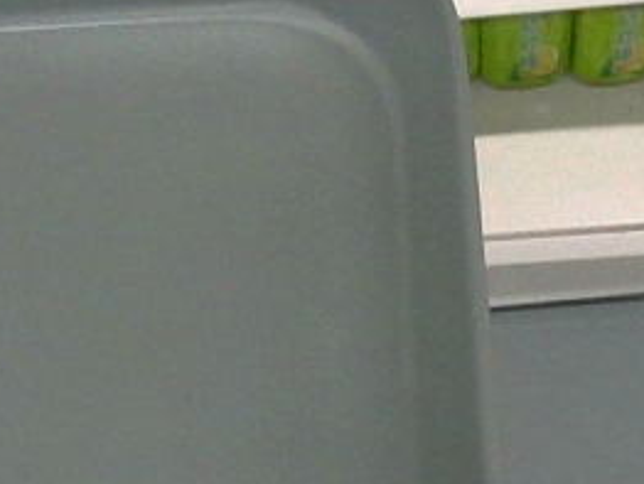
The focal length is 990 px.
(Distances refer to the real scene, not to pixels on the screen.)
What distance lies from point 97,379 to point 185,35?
0.058 metres

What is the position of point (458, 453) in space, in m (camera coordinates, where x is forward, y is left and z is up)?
(0.111, -0.016, -0.024)

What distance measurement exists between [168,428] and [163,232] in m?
0.029

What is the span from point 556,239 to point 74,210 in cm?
86.4

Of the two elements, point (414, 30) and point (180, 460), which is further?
point (414, 30)

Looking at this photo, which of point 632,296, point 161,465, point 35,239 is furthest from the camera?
point 632,296

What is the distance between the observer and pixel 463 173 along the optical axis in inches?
4.84

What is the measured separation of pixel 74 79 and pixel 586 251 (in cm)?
86.3

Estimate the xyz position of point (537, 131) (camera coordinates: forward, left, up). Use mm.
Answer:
(1043, -227, 115)

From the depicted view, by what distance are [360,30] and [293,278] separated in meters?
0.041

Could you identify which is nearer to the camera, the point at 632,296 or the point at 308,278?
the point at 308,278

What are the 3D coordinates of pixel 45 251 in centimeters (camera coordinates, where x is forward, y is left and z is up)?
(13.2, 3.6, -0.2)

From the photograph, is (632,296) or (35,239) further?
(632,296)

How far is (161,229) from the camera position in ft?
0.436

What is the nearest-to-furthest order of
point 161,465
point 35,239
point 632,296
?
point 161,465
point 35,239
point 632,296

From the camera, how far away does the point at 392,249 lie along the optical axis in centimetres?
13.7

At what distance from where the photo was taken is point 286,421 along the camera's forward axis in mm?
115

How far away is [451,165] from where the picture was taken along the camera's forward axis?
0.128 metres

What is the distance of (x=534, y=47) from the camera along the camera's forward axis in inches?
40.79

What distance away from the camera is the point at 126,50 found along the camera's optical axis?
15.2 centimetres

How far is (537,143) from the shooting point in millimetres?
1033

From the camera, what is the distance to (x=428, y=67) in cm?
13.8

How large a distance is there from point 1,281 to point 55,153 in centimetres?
2.2
